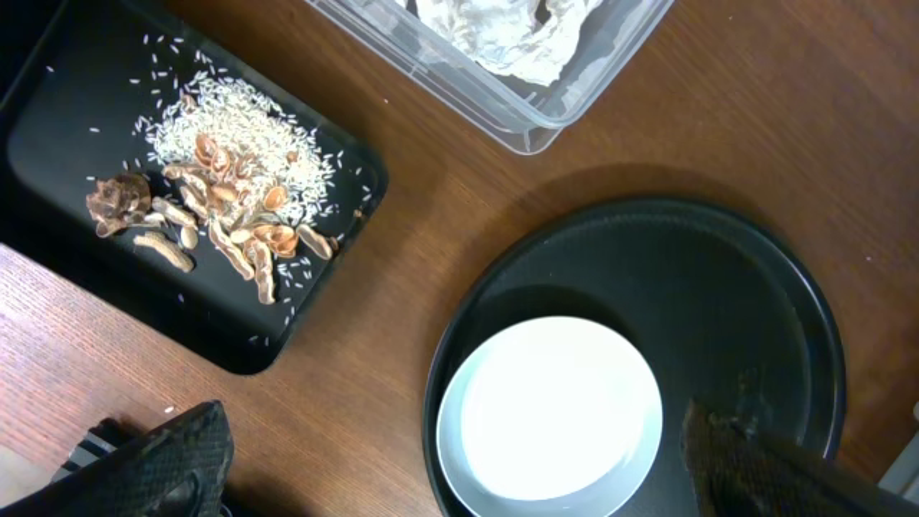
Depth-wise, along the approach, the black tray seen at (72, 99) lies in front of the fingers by 273 mm.
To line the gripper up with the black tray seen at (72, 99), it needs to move 277 mm left.
